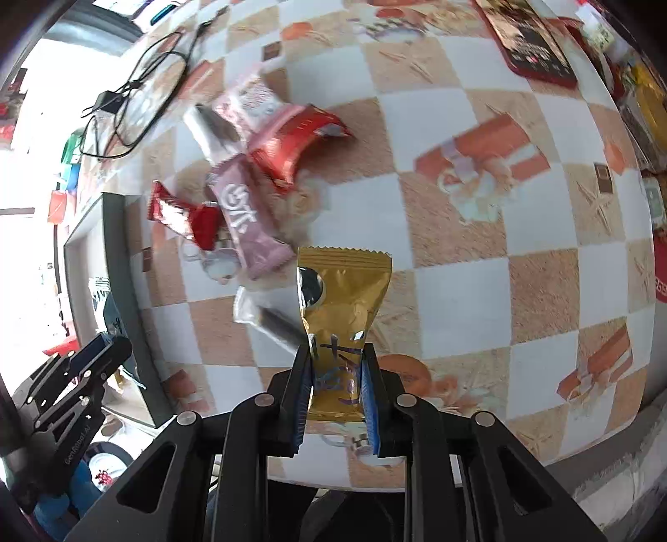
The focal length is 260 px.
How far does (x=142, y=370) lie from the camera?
9.65 inches

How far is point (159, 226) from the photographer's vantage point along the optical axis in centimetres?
23.6

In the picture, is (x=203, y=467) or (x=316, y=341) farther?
(x=316, y=341)

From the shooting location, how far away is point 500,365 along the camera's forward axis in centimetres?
17.6

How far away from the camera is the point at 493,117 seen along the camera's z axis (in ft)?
0.485

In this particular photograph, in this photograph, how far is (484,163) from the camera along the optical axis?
15.8 centimetres

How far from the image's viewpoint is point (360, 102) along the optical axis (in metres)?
0.172

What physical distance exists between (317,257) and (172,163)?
24.9 cm

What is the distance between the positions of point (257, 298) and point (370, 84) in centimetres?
21.2

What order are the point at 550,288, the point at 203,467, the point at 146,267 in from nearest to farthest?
the point at 203,467 → the point at 550,288 → the point at 146,267

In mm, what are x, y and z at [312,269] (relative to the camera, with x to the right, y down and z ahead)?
(-10, -7, 107)

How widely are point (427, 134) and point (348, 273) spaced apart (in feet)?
0.468

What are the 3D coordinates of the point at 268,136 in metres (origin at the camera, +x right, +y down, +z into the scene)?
(-0.054, -0.117, 0.173)

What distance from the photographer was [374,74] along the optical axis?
165mm

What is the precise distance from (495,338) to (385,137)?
18.1 cm

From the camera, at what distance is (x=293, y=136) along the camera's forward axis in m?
0.166

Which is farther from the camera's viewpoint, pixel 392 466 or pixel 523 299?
pixel 392 466

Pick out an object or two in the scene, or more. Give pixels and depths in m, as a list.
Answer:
- gold snack packet (340,300): 0.106 m
